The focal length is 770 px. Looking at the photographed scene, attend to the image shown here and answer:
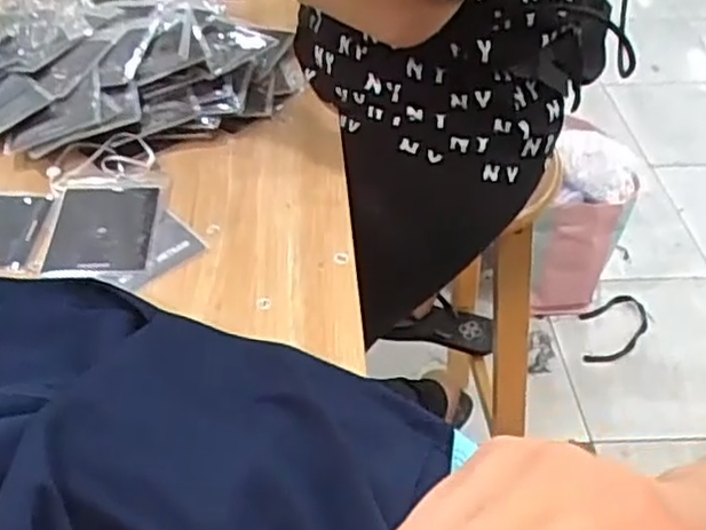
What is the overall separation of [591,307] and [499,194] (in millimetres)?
992

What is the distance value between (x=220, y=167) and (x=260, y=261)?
119mm

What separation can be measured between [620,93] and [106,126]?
5.709ft

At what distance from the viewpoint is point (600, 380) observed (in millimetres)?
1509

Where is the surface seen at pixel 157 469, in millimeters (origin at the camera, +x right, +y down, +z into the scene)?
(-99, 103, 389)

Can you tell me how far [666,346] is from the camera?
155.4cm

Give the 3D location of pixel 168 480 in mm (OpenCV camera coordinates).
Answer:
(-93, 108, 388)

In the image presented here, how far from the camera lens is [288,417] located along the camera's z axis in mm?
452

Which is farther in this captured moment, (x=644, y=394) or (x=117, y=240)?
(x=644, y=394)

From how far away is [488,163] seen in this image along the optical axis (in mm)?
679

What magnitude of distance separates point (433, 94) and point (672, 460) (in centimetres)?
99.6

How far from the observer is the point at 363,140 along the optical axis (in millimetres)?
716

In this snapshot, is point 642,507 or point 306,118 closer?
point 642,507

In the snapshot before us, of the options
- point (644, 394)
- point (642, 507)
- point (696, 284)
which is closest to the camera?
point (642, 507)

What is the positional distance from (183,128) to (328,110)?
5.62 inches

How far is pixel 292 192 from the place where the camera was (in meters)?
0.665

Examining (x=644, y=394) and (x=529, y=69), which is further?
(x=644, y=394)

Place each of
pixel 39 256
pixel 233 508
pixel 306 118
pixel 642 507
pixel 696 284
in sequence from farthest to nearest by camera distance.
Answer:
pixel 696 284 > pixel 306 118 > pixel 39 256 > pixel 233 508 > pixel 642 507

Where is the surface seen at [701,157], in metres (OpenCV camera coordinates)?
(0.878, -0.272, 1.980)

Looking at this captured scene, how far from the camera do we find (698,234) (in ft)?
5.905

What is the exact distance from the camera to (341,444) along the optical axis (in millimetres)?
458

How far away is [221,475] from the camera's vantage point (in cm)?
40.4

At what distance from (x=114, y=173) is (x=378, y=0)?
28.1 centimetres
